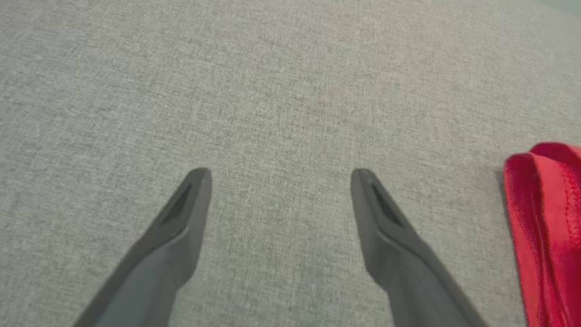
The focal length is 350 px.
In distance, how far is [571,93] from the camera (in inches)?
9.09

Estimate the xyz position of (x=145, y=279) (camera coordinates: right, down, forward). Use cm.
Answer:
(-2.9, 2.4, 7.0)

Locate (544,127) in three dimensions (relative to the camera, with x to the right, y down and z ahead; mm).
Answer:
(141, -20, 201)

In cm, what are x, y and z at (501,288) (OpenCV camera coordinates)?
(8.1, 4.8, 13.9)

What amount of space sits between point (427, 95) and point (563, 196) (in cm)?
7.6

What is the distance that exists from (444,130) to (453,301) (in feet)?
0.411

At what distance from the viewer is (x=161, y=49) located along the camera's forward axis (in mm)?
162

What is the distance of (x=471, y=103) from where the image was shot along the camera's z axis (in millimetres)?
197

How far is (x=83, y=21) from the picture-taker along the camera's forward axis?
160mm

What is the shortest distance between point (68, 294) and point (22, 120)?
69 millimetres

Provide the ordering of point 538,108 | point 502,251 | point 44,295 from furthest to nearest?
1. point 538,108
2. point 502,251
3. point 44,295

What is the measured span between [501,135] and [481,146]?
0.059ft

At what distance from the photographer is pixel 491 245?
0.485 ft

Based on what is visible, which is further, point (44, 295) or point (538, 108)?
point (538, 108)

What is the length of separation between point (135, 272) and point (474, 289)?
4.82 inches

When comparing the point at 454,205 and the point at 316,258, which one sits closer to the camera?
the point at 316,258

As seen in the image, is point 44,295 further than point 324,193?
No

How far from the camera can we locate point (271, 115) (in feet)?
0.513

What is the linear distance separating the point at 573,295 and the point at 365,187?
0.327 feet

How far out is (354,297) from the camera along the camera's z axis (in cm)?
12.3

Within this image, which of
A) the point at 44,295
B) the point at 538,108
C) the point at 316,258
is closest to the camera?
the point at 44,295

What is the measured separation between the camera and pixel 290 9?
0.679 ft

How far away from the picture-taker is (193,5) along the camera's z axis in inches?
7.34
